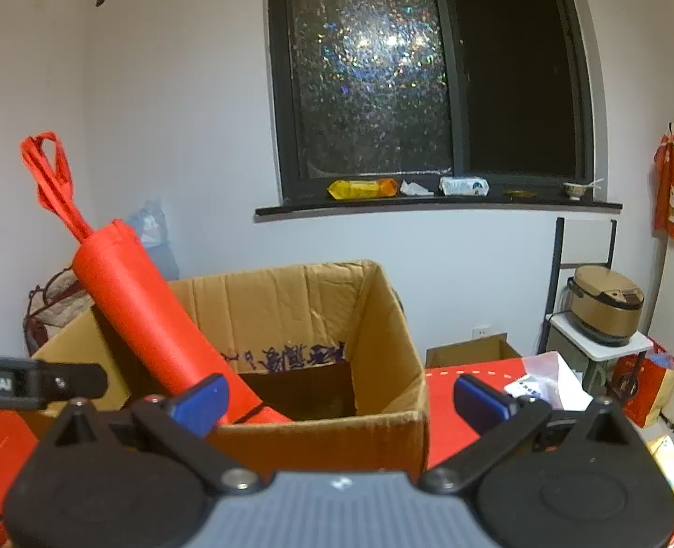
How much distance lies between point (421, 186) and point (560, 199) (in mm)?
583

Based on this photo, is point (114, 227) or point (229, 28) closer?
point (114, 227)

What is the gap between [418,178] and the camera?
1.240m

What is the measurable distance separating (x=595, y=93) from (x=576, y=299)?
0.938 metres

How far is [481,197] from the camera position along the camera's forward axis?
1151 millimetres

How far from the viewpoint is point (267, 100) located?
1.105 m

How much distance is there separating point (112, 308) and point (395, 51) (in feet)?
4.285

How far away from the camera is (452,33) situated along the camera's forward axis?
106.7cm

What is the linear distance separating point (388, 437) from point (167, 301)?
241mm

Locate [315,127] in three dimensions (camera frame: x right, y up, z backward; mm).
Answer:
(-82, 554, -1221)

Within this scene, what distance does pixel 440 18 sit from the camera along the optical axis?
3.431 ft

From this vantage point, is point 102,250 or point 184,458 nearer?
point 184,458

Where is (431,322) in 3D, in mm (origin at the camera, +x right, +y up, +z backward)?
(376, -187, -1320)

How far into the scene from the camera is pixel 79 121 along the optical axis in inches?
41.73

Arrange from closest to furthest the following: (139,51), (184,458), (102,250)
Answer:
(184,458) < (102,250) < (139,51)

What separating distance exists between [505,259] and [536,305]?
27.7 centimetres

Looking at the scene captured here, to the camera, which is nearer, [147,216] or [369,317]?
[369,317]

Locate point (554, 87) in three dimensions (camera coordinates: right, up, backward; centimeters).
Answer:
(93.3, 83.0, -111.3)

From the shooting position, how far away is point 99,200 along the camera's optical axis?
119.0cm

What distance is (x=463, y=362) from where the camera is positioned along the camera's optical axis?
1320 millimetres

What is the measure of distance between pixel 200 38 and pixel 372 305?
1326mm

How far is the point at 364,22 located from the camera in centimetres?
107.3

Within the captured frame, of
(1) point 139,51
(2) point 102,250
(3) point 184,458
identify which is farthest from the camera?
(1) point 139,51
